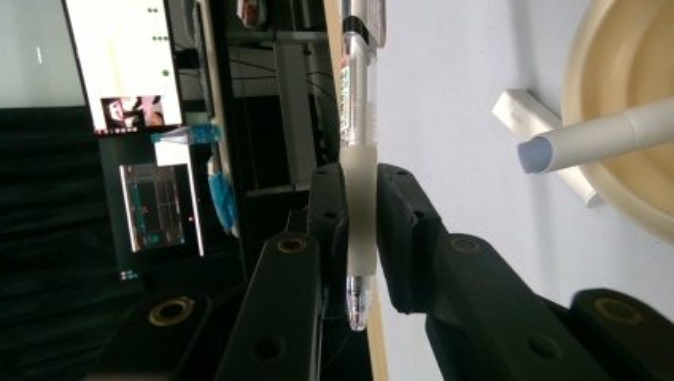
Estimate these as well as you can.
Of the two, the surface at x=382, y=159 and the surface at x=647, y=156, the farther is the surface at x=382, y=159.
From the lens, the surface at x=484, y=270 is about 65 millimetres away.
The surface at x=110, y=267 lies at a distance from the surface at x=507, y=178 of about 1860 millimetres.
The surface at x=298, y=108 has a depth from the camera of 1725 millimetres.
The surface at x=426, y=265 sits 79 millimetres from the camera.
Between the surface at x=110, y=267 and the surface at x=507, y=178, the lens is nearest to the surface at x=507, y=178.
